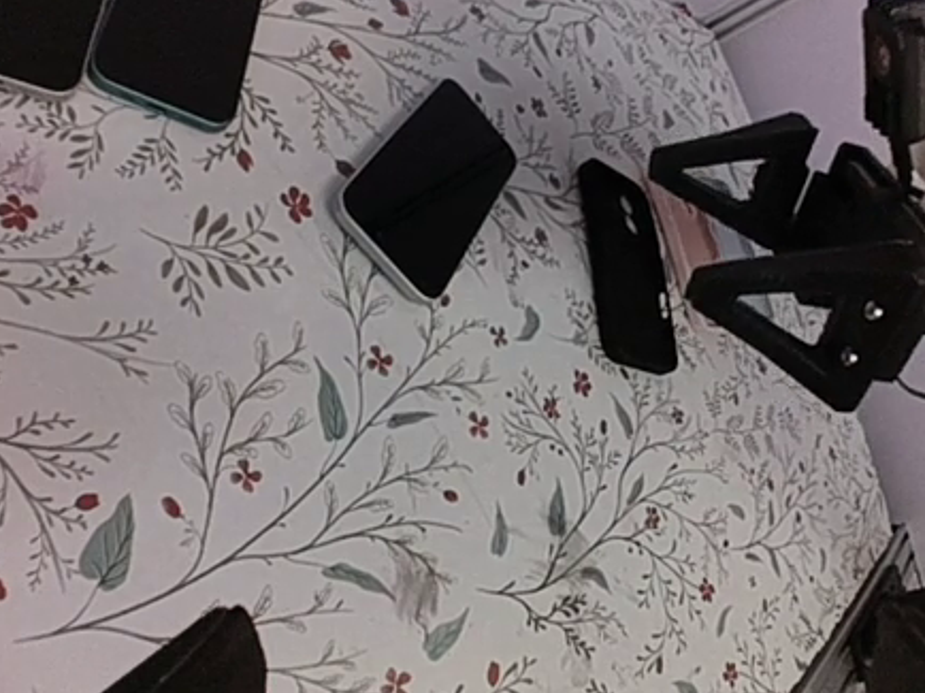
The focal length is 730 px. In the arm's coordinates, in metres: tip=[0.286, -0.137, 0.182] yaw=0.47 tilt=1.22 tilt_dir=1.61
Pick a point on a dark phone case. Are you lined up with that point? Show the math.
Dark phone case: pixel (631, 301)
Where the gripper would land if lowered vertically: (149, 646)
Offset right in the image ~ 0.264 m
Offset up in the image ~ 0.255 m
Image right, in the arm's axes = (cos(yaw), sin(yaw)) = (cos(0.47), sin(0.47)) = (0.892, 0.453)
Image up, in the arm's axes = (-sin(yaw), cos(yaw)) = (-0.453, 0.892)
Move = offset right * image right + offset up * image up = 0.264 * (0.892, 0.453) + 0.255 * (-0.453, 0.892) = (0.120, 0.347) m
Goal = tip + move = (0.286, -0.137) + (0.120, 0.347) = (0.406, 0.210) m
Length of the move = sqrt(0.120**2 + 0.347**2) = 0.367 m
Lined up (within 0.02 m)? 0.367 >= 0.02, so no
